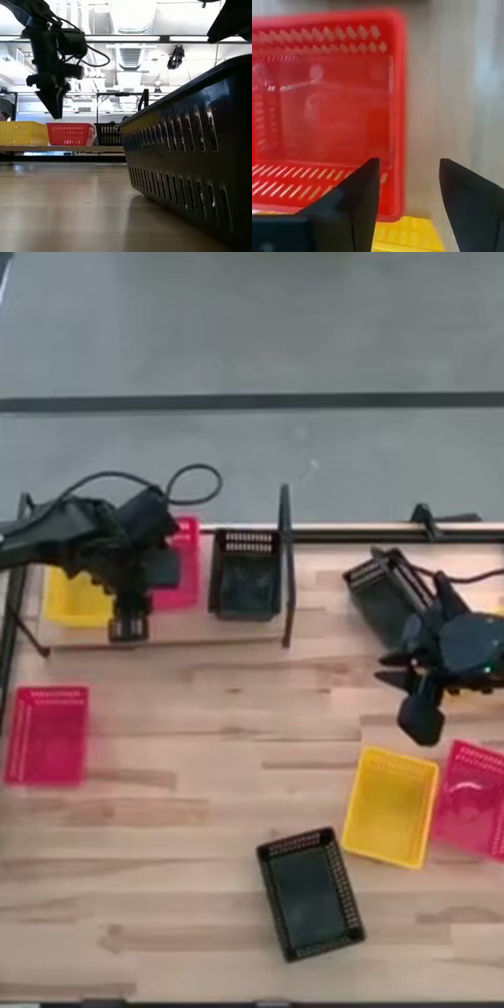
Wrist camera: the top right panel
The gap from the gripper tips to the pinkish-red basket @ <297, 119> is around 186 mm.
